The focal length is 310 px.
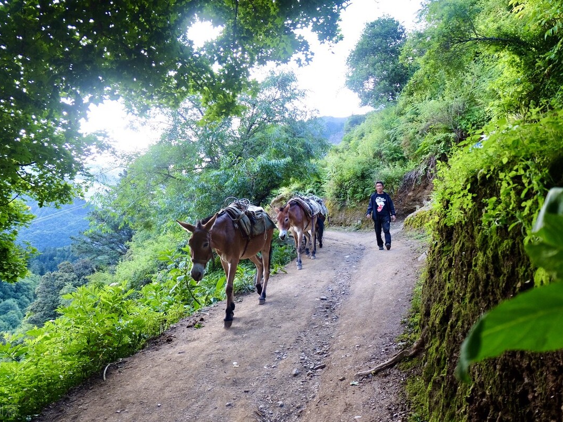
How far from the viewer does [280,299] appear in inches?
258

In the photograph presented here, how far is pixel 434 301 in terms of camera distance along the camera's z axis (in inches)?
117

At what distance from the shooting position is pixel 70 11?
3178mm

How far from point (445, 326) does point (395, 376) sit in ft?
3.18

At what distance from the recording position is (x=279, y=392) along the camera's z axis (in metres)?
3.74

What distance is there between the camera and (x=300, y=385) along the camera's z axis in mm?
3801

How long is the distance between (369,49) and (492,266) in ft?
80.7

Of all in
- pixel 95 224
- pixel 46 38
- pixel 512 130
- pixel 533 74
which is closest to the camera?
pixel 512 130

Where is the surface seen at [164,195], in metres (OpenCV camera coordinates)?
(-4.48, -0.60, 11.87)

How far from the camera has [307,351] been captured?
4.49m

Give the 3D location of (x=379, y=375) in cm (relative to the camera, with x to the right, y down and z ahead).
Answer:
(105, 176, 335)

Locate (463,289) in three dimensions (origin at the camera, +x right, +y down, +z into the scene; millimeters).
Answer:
(1361, 591, 2355)

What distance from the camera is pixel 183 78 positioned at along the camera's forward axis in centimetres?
449

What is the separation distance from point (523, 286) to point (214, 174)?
10101 mm

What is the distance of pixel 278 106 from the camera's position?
13968 mm

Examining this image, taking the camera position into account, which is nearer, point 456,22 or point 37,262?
point 456,22

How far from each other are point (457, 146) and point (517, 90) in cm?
415

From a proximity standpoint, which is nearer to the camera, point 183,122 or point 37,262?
point 183,122

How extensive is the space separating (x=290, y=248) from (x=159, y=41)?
856 centimetres

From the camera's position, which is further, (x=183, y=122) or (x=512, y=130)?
(x=183, y=122)

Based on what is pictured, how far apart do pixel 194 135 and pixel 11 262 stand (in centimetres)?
832

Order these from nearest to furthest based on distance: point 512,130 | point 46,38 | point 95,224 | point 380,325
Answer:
point 512,130 → point 46,38 → point 380,325 → point 95,224

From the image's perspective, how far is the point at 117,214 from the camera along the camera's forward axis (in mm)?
12348
